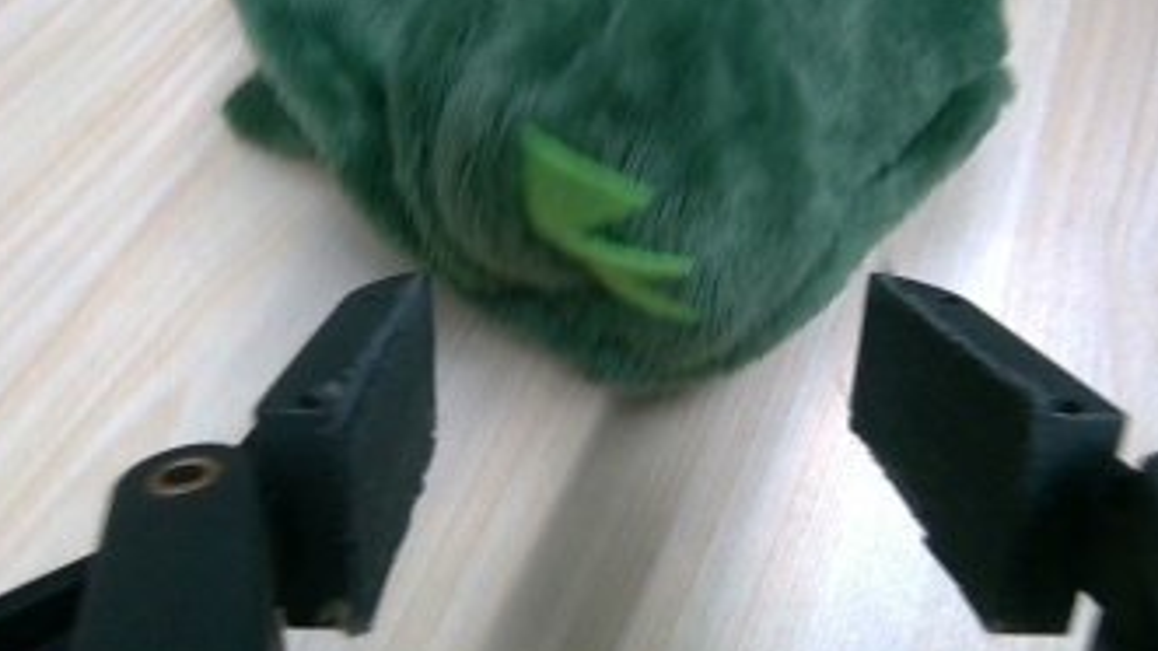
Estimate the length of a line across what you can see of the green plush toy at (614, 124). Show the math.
True size ≈ 16.6 cm
Edge pixels: (232, 124), (988, 124)
Size in the image = 988 - 232 = 756 px
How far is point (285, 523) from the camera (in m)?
0.068
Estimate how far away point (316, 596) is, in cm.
7.0
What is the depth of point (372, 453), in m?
0.074
